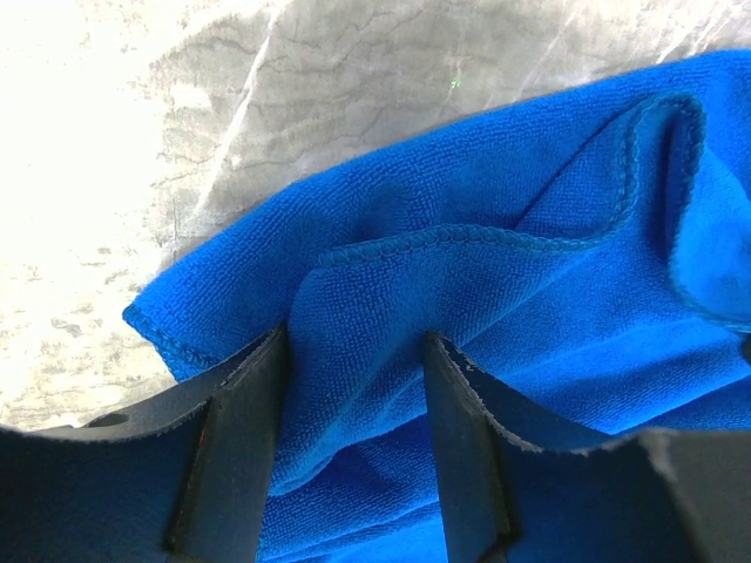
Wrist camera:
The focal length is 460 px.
With the gripper as reference, the blue cloth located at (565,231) sits to the right.
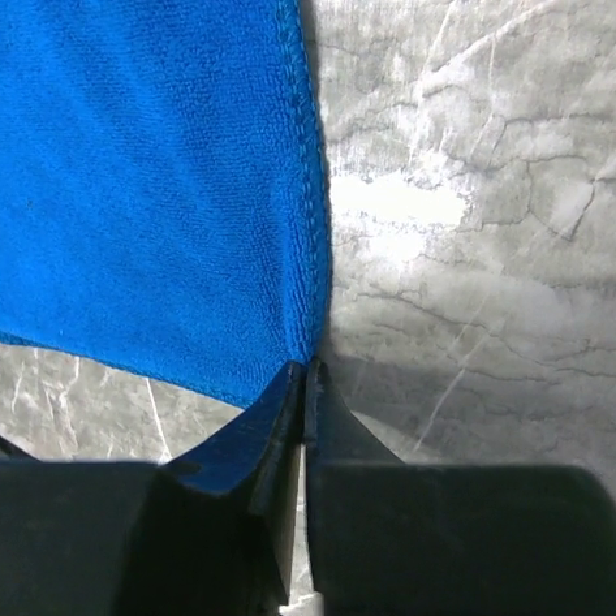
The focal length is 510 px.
With the gripper as reference, the blue cloth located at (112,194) sits to the left.
